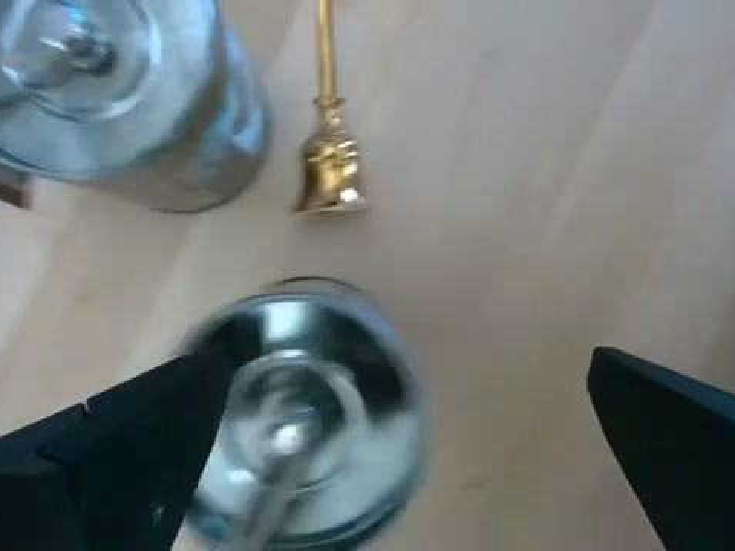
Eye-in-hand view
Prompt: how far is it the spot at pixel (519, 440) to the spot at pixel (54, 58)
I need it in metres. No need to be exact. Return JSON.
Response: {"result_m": 0.22}

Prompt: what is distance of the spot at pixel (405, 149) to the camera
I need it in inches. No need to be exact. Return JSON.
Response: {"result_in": 9}

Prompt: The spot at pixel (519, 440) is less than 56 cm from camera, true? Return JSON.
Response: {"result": true}

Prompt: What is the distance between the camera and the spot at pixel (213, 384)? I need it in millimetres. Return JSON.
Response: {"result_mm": 98}

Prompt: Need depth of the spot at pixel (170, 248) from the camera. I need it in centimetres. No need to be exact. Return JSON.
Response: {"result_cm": 21}

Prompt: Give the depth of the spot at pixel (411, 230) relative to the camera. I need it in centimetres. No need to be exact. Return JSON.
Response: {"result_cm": 22}

